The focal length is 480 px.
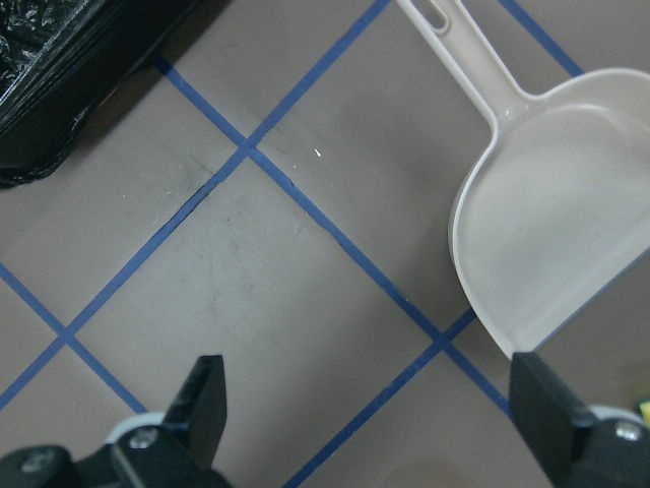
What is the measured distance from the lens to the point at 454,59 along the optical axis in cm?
32.7

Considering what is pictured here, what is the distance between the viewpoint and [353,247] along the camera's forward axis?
41.4 cm

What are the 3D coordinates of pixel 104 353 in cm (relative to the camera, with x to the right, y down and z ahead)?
(-20.7, 10.0, 43.0)

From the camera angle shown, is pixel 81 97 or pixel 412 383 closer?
pixel 81 97

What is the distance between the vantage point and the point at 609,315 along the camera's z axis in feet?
1.34

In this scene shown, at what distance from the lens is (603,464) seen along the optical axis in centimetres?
8.1

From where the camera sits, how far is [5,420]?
1.436ft

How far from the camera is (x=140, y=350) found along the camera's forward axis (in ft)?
1.40

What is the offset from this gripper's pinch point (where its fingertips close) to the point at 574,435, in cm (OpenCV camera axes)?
(4.3, 0.5, -5.3)

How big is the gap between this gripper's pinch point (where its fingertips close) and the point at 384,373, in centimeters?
27.5

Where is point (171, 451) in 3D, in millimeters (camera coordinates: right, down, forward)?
(-31, 41, 92)

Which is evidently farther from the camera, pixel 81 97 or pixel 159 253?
pixel 159 253

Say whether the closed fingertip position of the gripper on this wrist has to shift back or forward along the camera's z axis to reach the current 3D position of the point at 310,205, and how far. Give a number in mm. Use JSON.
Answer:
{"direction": "forward", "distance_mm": 254}

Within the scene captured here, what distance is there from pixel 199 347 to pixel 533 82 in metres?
0.37

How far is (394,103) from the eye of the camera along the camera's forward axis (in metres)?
0.41

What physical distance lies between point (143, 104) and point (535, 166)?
341 millimetres

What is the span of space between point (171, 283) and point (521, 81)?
1.144 feet

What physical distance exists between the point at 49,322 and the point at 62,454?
396 millimetres

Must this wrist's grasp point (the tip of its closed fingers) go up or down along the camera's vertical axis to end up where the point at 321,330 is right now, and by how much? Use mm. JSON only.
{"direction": "down", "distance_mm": 39}

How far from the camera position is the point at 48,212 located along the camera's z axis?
16.64 inches

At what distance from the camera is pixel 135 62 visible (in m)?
0.40

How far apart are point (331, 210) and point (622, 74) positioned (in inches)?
9.70

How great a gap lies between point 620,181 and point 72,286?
486mm

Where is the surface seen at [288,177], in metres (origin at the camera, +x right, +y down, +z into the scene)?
(-0.038, -0.057, 0.413)
